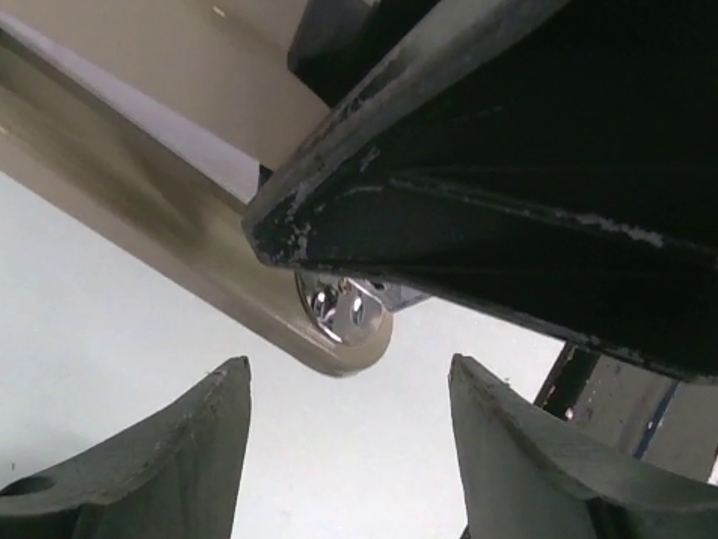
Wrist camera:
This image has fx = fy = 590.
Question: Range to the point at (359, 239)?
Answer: 9.7 centimetres.

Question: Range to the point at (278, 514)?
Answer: 28.3 centimetres.

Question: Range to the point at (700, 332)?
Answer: 8.4 centimetres.

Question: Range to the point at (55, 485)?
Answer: 7.5 centimetres.

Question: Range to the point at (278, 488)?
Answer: 28.4 centimetres.

